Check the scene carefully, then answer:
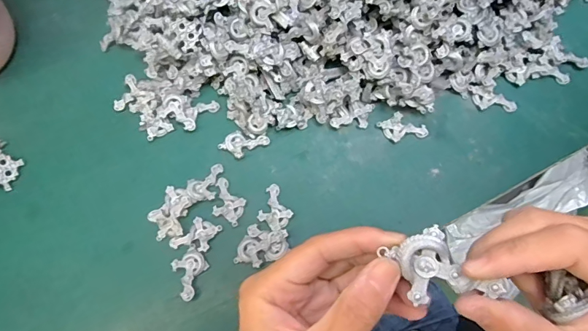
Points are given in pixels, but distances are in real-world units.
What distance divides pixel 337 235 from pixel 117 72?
0.386m

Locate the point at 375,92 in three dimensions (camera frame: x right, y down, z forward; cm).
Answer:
(8.5, -7.6, 44.3)

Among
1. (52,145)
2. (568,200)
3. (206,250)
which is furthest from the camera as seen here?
(568,200)

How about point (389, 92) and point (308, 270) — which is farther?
point (389, 92)

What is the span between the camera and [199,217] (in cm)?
42.4

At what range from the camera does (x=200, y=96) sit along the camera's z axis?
469 mm

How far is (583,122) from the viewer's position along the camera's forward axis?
0.443 m

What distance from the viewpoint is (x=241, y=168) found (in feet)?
1.445

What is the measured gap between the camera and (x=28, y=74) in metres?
0.494

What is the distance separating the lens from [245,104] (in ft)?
1.421

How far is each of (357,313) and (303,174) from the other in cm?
26.8

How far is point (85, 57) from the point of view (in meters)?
0.493

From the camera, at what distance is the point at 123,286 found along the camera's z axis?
0.414m

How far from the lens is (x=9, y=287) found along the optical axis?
16.41 inches

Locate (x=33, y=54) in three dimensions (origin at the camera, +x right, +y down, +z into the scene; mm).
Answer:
(-309, -132, 503)

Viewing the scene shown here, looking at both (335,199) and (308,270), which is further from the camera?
(335,199)

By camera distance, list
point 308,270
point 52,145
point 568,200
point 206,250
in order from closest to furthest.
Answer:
point 308,270 < point 206,250 < point 52,145 < point 568,200

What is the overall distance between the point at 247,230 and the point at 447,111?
24.3cm

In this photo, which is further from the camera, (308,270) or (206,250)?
(206,250)

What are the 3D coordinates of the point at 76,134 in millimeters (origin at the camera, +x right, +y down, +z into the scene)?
(-237, -34, 464)

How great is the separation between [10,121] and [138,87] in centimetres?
15.0

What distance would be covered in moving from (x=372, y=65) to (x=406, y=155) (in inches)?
3.89

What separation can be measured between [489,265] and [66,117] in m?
0.458
